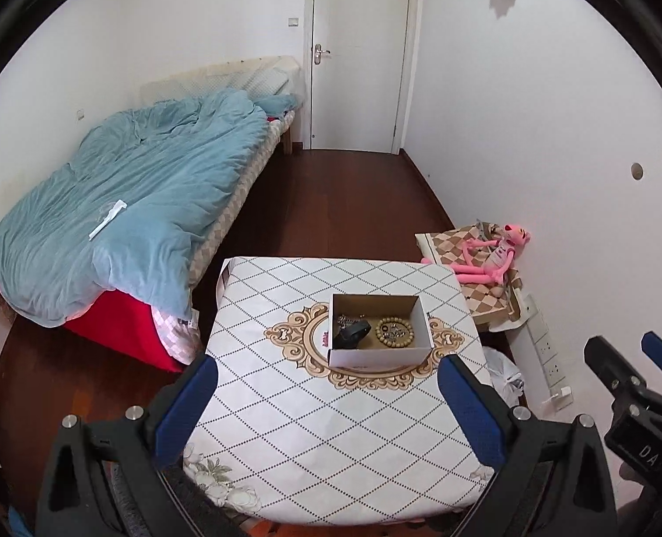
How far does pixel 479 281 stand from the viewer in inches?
37.26

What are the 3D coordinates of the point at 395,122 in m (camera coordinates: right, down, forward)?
(0.615, -1.383, 2.235)

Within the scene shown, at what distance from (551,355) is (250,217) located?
1663mm

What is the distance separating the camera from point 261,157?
4.044 ft

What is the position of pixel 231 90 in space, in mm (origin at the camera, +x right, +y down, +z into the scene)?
(-710, -1295, 1541)

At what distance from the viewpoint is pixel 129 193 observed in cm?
74.3

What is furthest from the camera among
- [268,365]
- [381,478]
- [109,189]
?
[109,189]

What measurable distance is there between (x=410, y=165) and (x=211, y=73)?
195.0cm

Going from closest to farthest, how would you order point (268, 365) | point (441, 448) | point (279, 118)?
point (441, 448) → point (268, 365) → point (279, 118)

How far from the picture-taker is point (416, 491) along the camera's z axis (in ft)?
0.999

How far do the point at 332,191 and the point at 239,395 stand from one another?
1.632m

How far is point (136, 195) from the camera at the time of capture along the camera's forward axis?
27.99 inches

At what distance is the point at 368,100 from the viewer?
2082 millimetres

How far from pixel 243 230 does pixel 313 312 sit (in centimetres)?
107.9

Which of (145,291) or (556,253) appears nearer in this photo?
(145,291)

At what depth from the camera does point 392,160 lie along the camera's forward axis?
2.363 m

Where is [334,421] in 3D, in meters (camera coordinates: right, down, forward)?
(0.007, 0.255, 0.397)

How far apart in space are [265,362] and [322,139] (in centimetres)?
237.5

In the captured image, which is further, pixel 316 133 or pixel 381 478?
pixel 316 133

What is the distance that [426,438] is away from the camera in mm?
374

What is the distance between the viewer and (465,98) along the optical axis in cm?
114.8

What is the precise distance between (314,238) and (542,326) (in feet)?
3.852

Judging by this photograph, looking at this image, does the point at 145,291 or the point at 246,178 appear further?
the point at 246,178
